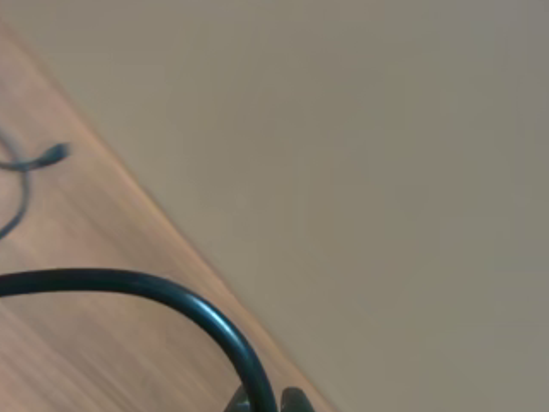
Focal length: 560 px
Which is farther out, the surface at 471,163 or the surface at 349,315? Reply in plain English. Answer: Between the surface at 471,163 and the surface at 349,315, the more distant from the lens is the surface at 349,315.
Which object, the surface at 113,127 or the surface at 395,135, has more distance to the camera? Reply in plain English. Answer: In this photo, of the surface at 113,127 and the surface at 395,135, the more distant one is the surface at 113,127.
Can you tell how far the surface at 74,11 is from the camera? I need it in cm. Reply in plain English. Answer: From the viewpoint of this photo, the surface at 74,11 is 62 cm away.
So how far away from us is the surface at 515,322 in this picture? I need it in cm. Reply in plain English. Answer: Measured from the camera, the surface at 515,322 is 61 cm away.
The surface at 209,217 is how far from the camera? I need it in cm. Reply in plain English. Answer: The distance between the lens and the surface at 209,217 is 68 cm.
